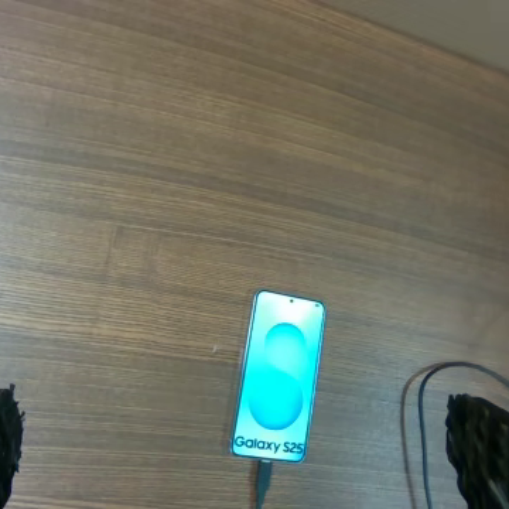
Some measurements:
Roughly how long would you say the phone is? Measure in cm. Answer in JSON.
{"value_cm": 14.5}
